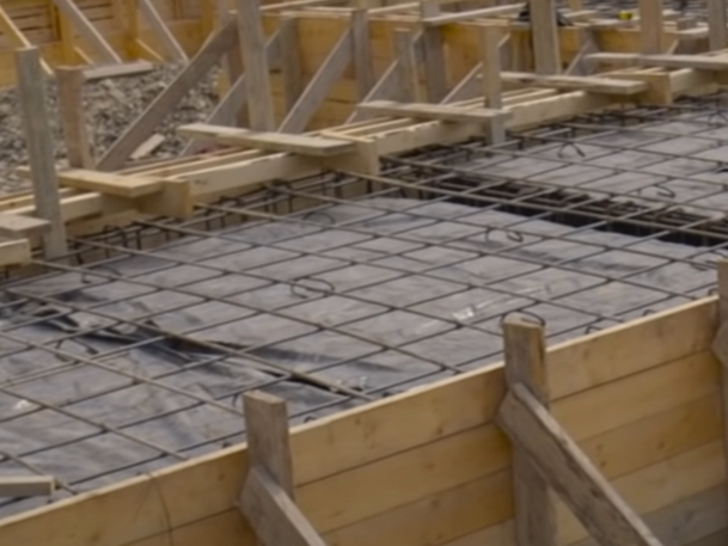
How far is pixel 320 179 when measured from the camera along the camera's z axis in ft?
31.8

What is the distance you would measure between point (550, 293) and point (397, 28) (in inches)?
246

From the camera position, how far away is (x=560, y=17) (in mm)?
14264

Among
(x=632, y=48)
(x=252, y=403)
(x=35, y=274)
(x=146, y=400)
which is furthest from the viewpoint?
(x=632, y=48)

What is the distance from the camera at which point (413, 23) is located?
13.5 meters

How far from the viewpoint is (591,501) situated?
606 centimetres

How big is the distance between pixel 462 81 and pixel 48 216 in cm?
503

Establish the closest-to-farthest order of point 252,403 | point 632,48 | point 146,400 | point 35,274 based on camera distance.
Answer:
point 252,403 < point 146,400 < point 35,274 < point 632,48

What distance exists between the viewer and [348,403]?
6589 millimetres

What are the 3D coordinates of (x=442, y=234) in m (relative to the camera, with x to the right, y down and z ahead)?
(0.33, -0.16, 8.60)

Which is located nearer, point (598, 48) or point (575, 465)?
point (575, 465)

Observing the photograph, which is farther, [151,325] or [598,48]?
[598,48]

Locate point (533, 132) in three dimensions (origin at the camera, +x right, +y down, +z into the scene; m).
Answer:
(0.87, -0.72, 10.53)

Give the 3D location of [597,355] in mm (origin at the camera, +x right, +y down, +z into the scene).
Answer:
(739, 264, 6529)

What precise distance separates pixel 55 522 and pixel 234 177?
3986 millimetres

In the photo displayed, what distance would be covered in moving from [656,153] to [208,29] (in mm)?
9340

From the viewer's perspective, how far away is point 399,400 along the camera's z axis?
6.11 meters

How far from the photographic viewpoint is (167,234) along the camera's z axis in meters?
9.04

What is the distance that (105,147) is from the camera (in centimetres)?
1616

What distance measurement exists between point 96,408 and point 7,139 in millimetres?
10115

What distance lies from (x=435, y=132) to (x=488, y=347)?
10.9 feet

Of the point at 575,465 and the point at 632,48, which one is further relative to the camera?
the point at 632,48

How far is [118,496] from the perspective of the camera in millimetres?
5617
